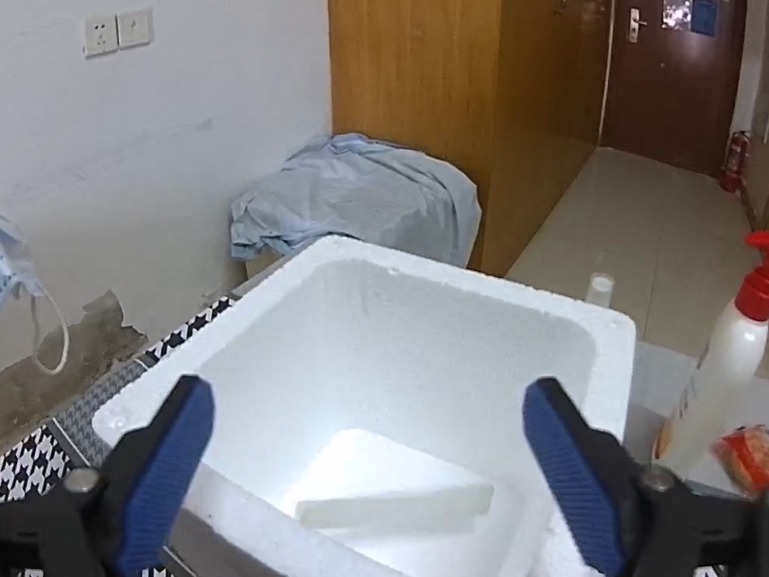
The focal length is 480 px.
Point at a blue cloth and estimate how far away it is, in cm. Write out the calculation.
Location: (356, 186)
Opposite edges: (242, 195), (477, 201)
Span in the image = √((477 - 242)² + (201 - 195)²) = 235 px
Real span ≈ 69.0 cm
Depth = focal length × real span / span in the image = 480 × 69.0 / 235 = 140.9 cm
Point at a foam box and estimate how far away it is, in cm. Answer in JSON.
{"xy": [412, 351], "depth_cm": 26.6}
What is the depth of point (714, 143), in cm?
283.6
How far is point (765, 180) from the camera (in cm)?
208.6
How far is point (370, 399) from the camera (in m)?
0.302
